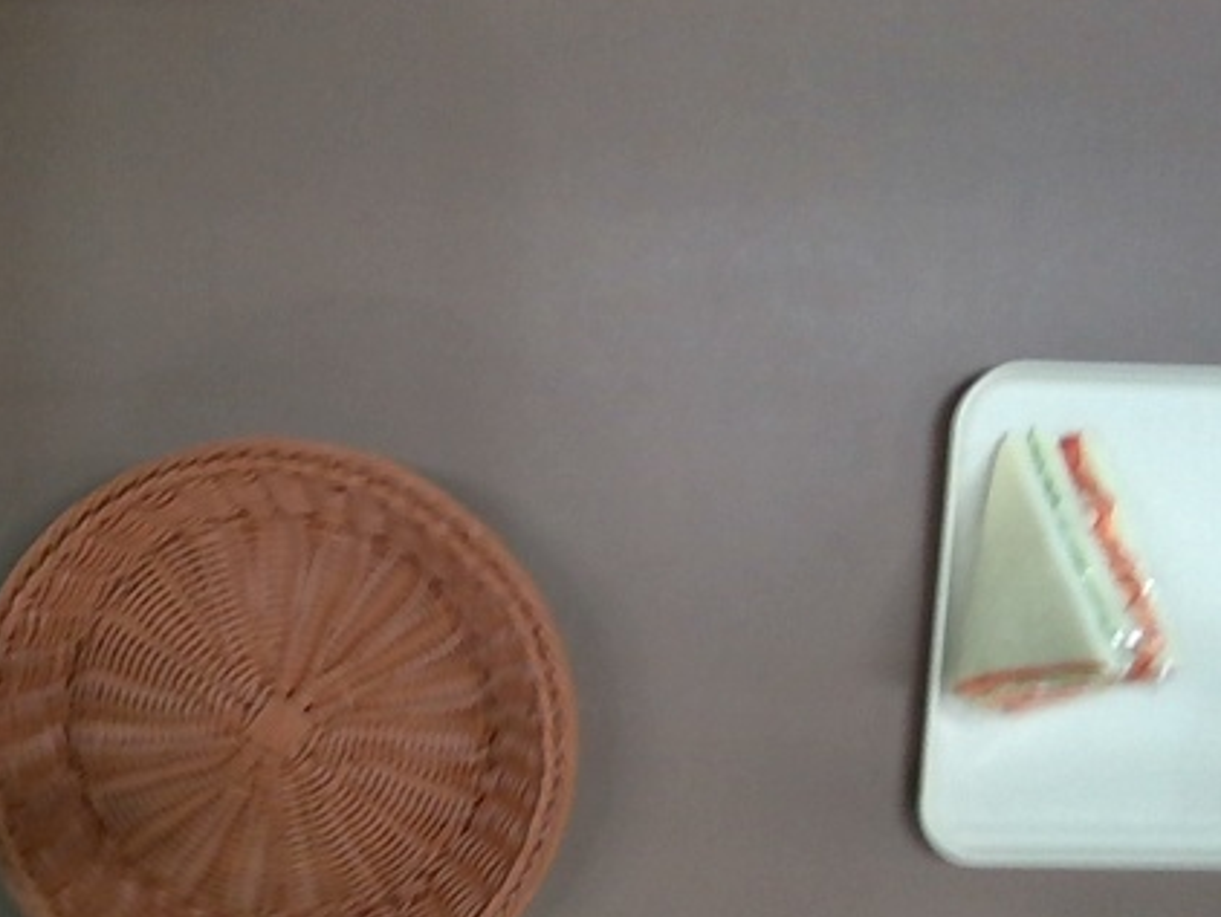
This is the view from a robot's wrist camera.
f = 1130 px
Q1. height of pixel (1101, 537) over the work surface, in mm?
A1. About 47 millimetres

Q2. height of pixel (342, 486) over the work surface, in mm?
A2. About 45 millimetres

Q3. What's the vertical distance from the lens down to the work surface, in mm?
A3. About 577 millimetres

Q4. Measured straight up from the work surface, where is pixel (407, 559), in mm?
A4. About 16 millimetres

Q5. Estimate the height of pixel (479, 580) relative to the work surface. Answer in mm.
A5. About 49 millimetres

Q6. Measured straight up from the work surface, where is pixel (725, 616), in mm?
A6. About 0 millimetres

